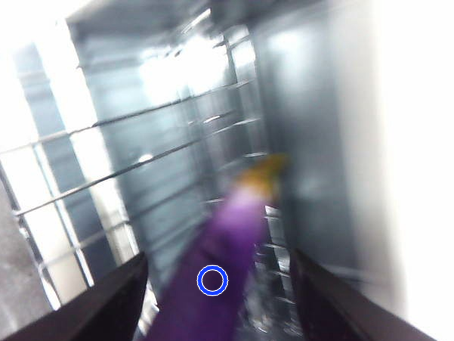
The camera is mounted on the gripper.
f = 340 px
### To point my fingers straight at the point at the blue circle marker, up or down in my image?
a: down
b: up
a

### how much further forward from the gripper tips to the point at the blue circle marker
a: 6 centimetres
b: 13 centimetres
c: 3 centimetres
c

